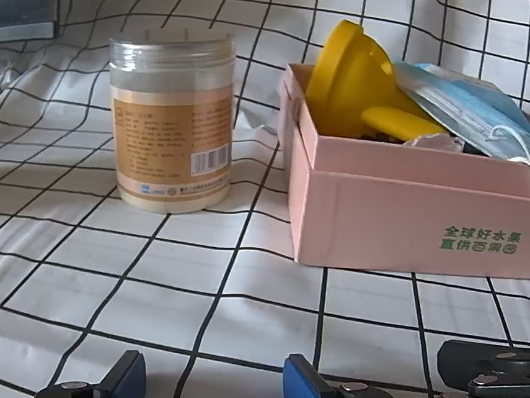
A guess about which side of the blue face mask the yellow silicone funnel is on turned out incorrect. Which side was guessed, left or right?
right
Which of the blue face mask or the yellow silicone funnel could be slid left, as the camera sees it, without getting any closer to the other?
the yellow silicone funnel
